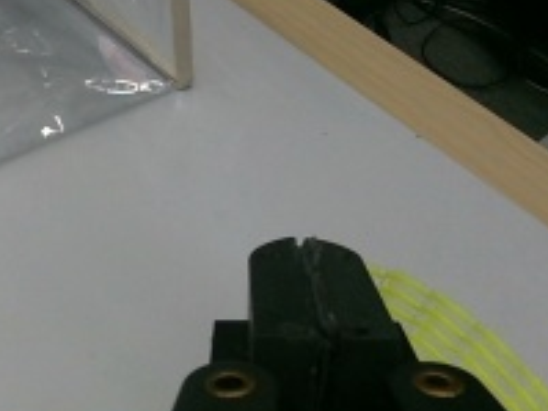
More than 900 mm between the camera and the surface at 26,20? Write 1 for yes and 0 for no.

0

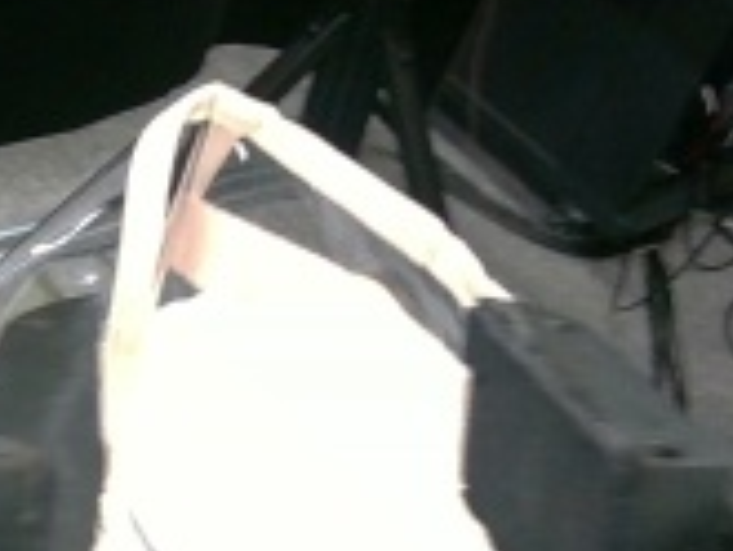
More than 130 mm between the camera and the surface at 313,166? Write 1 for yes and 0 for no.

1

